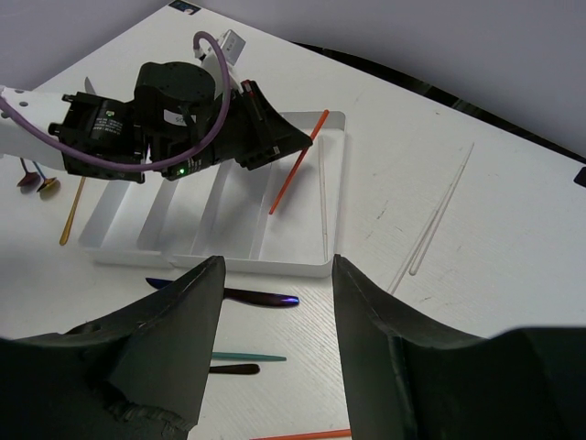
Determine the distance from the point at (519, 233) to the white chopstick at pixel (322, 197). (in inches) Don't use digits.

ten inches

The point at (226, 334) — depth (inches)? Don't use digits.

seventeen inches

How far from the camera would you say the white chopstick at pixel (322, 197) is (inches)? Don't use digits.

twenty inches

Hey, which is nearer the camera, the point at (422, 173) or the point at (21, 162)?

the point at (422, 173)

